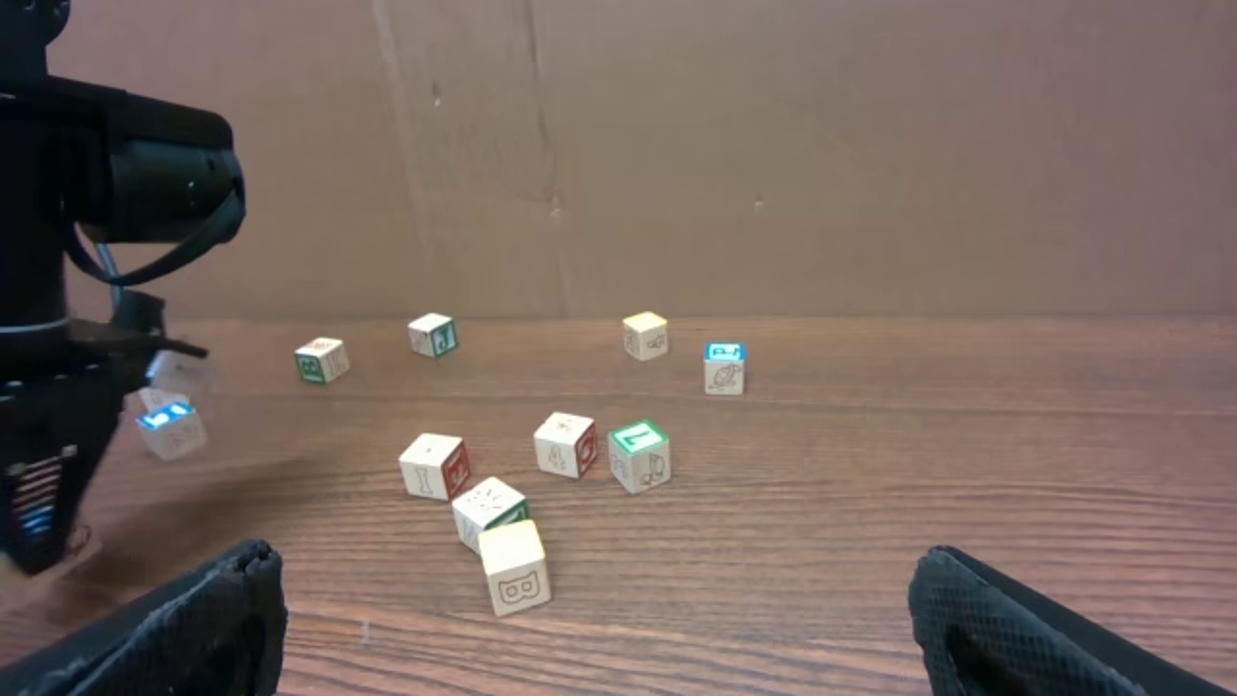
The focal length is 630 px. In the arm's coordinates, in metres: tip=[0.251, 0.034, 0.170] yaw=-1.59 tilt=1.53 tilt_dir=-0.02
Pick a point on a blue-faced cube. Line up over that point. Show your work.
Blue-faced cube: pixel (723, 354)
Where the gripper would land: below the image
Offset right in the image: about 0.072 m
Offset up in the image: about 0.359 m
Image right, in the arm's axes = (cos(yaw), sin(yaw)) = (cos(-1.59), sin(-1.59)) = (-0.019, -1.000)
Image up, in the arm's axes = (-sin(yaw), cos(yaw)) = (1.000, -0.019)
Move = offset right * image right + offset up * image up = 0.072 * (-0.019, -1.000) + 0.359 * (1.000, -0.019) = (0.358, -0.079) m
New position = tip + move = (0.251, 0.034) + (0.358, -0.079) = (0.609, -0.045) m
Distance to move = sqrt(0.358^2 + (-0.079)^2) = 0.367 m
Lined up already (within 0.02 m)? 0.367 >= 0.02, so no
